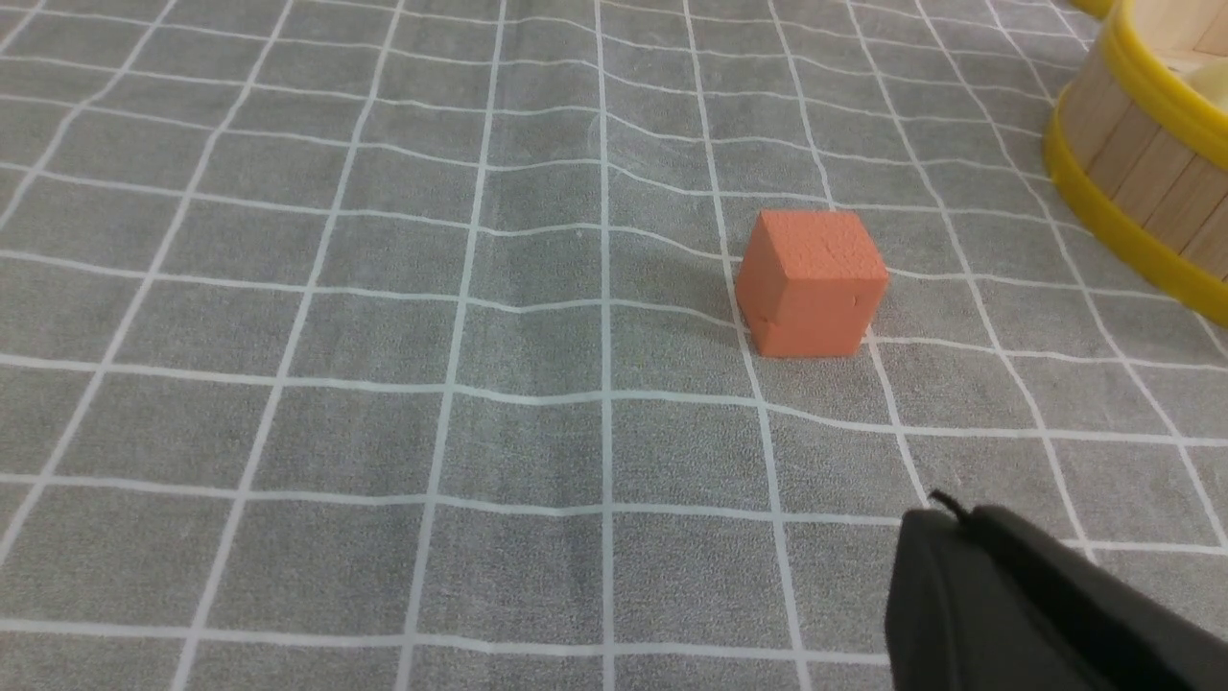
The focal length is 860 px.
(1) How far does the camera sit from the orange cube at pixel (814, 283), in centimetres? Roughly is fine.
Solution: 27 centimetres
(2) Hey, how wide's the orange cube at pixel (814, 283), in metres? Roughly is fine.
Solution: 0.05 metres
